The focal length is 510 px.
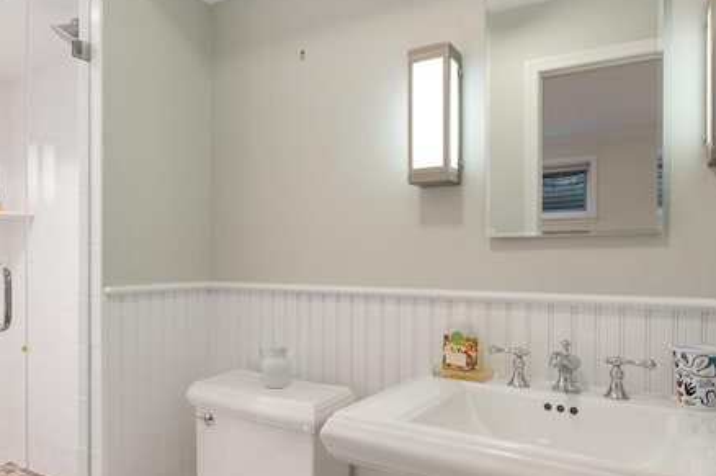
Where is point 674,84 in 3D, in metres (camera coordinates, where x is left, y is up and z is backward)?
(-0.79, 0.38, -1.33)

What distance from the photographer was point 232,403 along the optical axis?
1.56 metres

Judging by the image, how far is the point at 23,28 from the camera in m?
2.24

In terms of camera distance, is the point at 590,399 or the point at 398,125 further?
the point at 398,125

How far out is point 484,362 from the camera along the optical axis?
1492 mm

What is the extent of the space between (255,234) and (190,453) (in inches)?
34.2

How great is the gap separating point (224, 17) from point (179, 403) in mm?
1538

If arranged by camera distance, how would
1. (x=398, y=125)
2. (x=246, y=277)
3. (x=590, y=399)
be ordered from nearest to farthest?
(x=590, y=399), (x=398, y=125), (x=246, y=277)

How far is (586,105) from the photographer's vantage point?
1415 mm

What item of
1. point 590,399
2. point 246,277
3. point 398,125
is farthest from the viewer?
point 246,277

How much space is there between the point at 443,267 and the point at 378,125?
52cm

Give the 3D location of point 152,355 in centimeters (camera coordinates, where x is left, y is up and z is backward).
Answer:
(74, -42, -177)

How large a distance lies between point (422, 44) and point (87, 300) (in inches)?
54.2

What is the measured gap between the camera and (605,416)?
1.21m

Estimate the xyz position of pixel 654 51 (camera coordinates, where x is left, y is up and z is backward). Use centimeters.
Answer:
(-75, 47, -134)

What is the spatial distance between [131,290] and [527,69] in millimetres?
1428

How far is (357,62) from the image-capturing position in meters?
1.76

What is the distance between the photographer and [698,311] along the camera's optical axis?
1267mm

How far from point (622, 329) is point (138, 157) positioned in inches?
63.1

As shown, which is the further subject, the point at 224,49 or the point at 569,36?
the point at 224,49

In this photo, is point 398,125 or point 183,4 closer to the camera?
point 398,125

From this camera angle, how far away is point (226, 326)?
1.99 meters

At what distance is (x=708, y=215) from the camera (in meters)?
1.27
